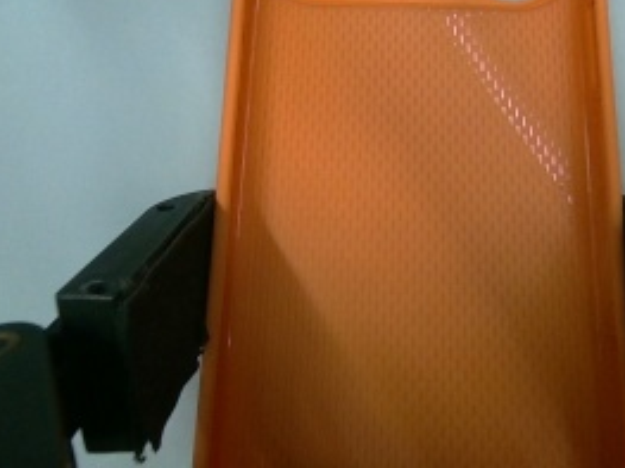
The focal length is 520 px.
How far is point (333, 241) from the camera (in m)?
0.090
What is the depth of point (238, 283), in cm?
8.9
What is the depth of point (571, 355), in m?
0.085
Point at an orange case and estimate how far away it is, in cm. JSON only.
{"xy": [419, 345], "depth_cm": 8.6}
